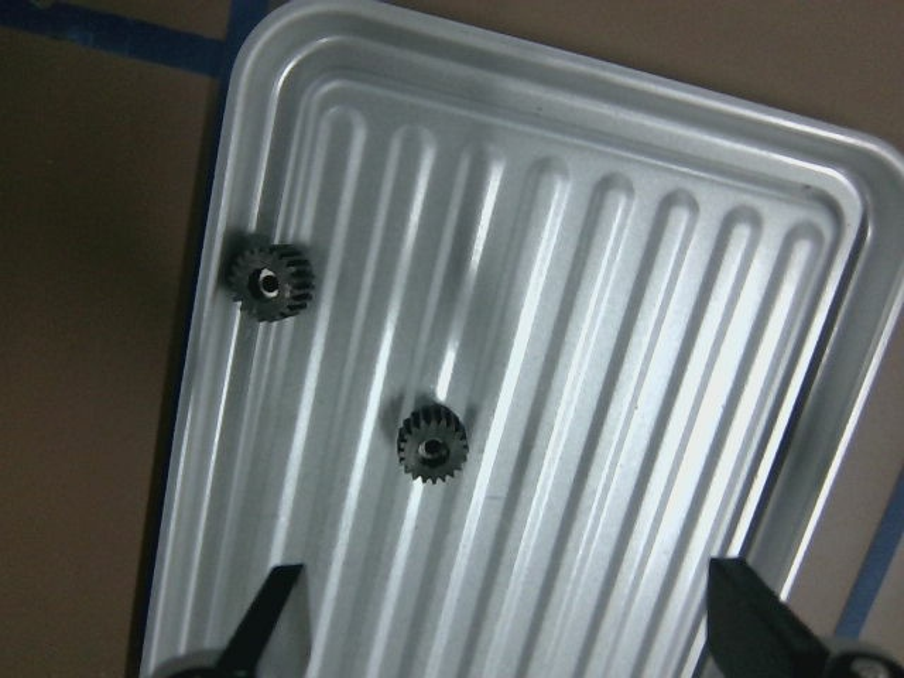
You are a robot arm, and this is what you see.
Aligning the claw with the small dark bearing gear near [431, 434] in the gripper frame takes 1.9 centimetres to the left and 2.5 centimetres up.
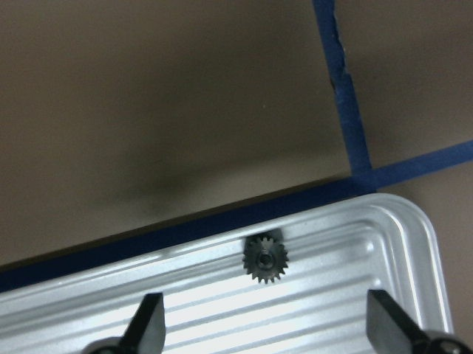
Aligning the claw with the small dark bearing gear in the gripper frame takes 0.1 centimetres to the right and 1.9 centimetres up.
